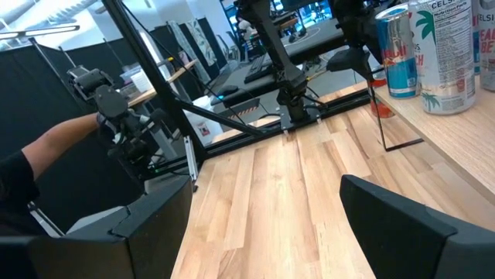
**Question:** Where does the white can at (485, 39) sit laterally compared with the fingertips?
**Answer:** For the white can at (485, 39): 28.3 centimeters right.

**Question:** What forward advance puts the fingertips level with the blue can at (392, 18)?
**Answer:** Still 29.1 centimeters.

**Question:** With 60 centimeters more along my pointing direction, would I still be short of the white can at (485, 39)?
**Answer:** nope

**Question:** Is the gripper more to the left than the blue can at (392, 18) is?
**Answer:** yep

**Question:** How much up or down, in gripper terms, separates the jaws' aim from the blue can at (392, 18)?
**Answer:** Target offset 9.4 centimeters up.

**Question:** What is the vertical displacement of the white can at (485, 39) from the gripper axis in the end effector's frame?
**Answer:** Target offset 6.5 centimeters up.

